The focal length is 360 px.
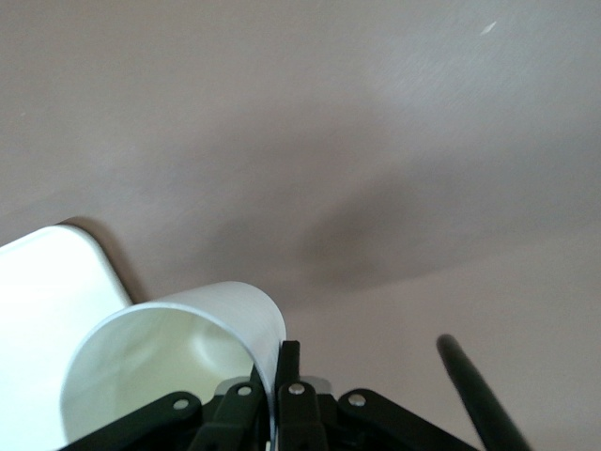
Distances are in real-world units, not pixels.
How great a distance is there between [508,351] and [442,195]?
125mm

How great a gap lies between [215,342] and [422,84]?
193 mm

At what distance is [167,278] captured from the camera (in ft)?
0.936

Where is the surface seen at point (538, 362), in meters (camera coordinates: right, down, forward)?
(0.168, 0.096, 0.256)

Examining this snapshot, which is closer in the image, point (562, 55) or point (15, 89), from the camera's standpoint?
point (562, 55)

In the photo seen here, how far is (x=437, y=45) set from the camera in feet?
0.692

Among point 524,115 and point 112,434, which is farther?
point 524,115

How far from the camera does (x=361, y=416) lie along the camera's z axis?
0.333ft

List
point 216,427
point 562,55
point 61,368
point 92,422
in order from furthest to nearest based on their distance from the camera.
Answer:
point 61,368
point 562,55
point 92,422
point 216,427

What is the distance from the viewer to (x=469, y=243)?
0.788 feet

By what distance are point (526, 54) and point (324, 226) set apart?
0.157 meters

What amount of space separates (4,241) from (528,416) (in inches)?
17.23

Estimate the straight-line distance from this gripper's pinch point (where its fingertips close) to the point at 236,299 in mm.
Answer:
33

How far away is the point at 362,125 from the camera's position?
0.230m

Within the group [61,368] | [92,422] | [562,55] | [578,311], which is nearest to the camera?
[92,422]

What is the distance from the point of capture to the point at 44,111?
0.856ft

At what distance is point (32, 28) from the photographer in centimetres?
24.5

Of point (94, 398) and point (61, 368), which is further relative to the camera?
point (61, 368)

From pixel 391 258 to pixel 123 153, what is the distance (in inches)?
8.07

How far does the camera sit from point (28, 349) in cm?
32.7

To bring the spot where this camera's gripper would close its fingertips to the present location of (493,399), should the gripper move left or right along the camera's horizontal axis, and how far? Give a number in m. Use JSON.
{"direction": "right", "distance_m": 0.088}

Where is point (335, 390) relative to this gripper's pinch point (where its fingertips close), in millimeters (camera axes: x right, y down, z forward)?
(37, 71, 127)

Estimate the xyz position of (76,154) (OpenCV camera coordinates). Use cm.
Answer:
(-16.7, -5.4, 26.7)

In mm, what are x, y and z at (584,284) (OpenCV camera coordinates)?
(185, 38, 236)

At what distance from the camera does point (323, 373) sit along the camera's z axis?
0.288 metres

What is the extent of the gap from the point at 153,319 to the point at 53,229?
170 mm

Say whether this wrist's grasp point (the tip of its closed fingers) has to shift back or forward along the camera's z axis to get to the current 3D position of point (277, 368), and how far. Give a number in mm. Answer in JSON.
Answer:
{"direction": "back", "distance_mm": 24}
